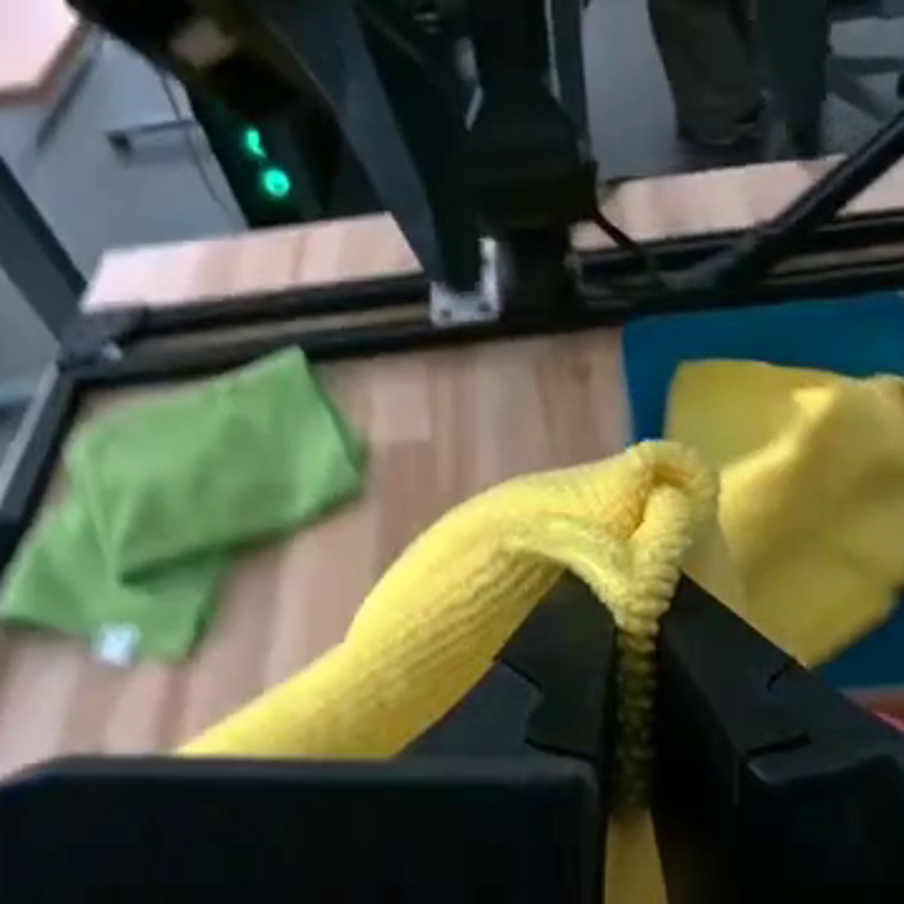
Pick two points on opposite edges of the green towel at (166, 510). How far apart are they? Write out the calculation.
Real span: about 23.0 cm
Edges: (46, 626), (309, 374)
Span in pixels = sqrt((309 - 46)^2 + (626 - 374)^2) = 364 px
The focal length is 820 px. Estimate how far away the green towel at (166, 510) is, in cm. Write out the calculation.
Depth = focal length * real span / span in pixels = 820 * 23.0 / 364 = 51.8 cm
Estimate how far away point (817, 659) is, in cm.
41.1
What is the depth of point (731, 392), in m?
0.492
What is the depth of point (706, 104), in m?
2.093
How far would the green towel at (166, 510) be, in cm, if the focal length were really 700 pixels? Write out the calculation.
Depth = focal length * real span / span in pixels = 700 * 23.0 / 364 = 44.2 cm
